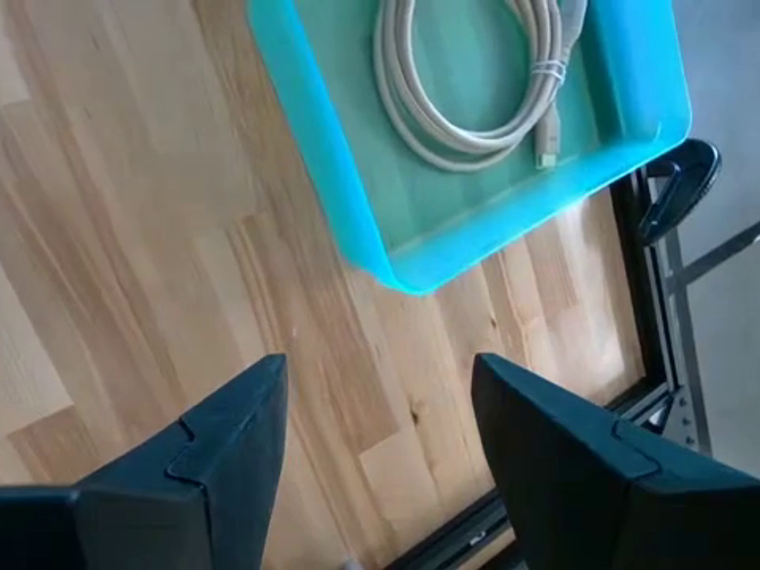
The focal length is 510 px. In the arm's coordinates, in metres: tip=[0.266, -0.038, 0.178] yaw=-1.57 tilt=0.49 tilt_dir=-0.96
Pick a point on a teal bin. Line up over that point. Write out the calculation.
Teal bin: pixel (421, 220)
Where the gripper would land: (217, 291)
Gap right in the picture: about 0.135 m
Gap up in the picture: about 0.042 m
Picture right, in the arm's axes = (cos(yaw), sin(yaw)) = (cos(-1.57), sin(-1.57)) = (0.001, -1.000)
Picture up, in the arm's axes = (-sin(yaw), cos(yaw)) = (1.000, 0.001)
Move = gap right * picture right + gap up * picture up = 0.135 * (0.001, -1.000) + 0.042 * (1.000, 0.001) = (0.042, -0.135) m
Target = tip + move = (0.266, -0.038) + (0.042, -0.135) = (0.308, -0.173) m
Length of the move = sqrt(0.042^2 + (-0.135)^2) = 0.141 m
Lined up before moving (within 0.02 m)? 0.141 >= 0.02, so no
